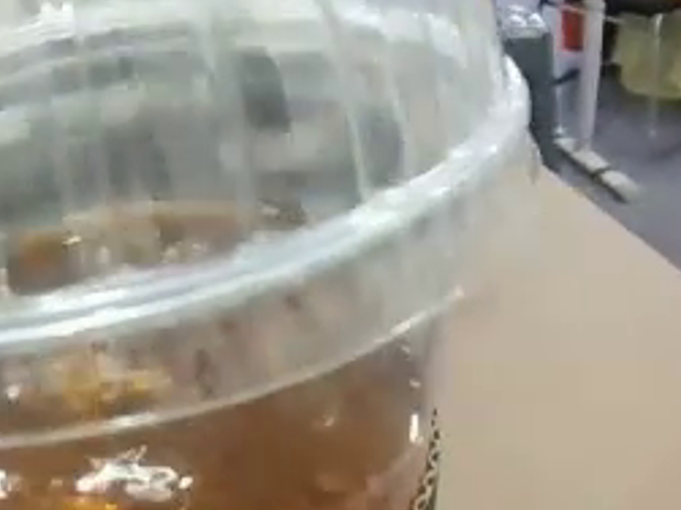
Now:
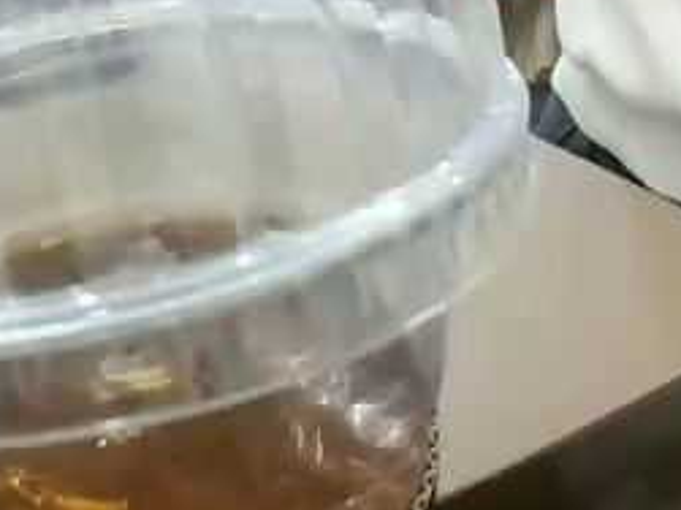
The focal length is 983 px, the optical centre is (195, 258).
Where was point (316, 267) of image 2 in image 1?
moved
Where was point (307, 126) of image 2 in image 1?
moved
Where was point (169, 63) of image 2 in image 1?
moved
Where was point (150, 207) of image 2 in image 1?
moved
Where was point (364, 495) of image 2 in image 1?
moved
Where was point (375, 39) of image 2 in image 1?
moved
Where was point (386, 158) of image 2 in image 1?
moved
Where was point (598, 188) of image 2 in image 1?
out of view
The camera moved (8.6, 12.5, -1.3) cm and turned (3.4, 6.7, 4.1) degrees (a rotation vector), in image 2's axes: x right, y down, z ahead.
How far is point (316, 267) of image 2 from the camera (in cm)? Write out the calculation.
Same point in image 1: it moved, so can't triangulate
Depth by eye ≈ 7.7 cm
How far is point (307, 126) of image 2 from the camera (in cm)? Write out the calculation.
Same point in image 1: it moved, so can't triangulate
Depth by eye ≈ 8.1 cm
